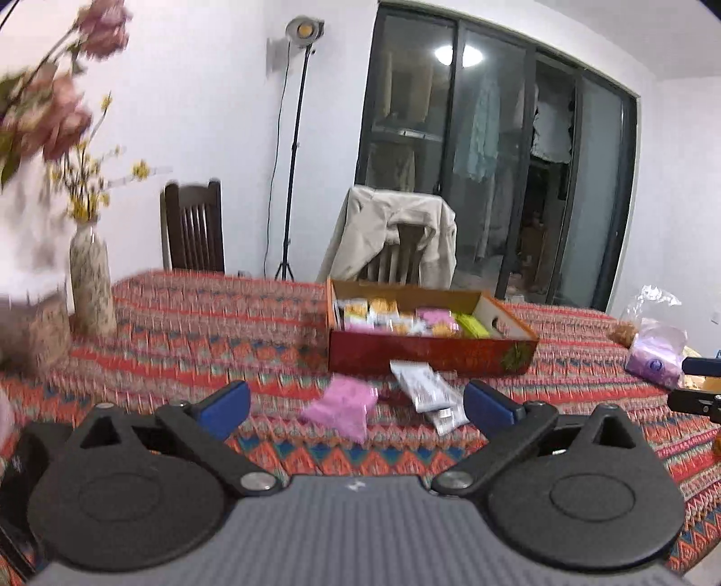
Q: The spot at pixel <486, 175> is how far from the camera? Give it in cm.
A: The spot at pixel <486, 175> sits about 242.6cm away.
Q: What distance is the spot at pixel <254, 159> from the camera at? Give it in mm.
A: About 1522mm from the camera.
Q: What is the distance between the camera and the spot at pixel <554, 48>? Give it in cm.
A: Maybe 161.5cm.
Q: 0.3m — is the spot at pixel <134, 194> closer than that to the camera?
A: no
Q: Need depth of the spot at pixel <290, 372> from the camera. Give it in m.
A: Somewhere near 0.435m.
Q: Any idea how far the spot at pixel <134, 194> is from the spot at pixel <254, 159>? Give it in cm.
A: Roughly 98.1cm.
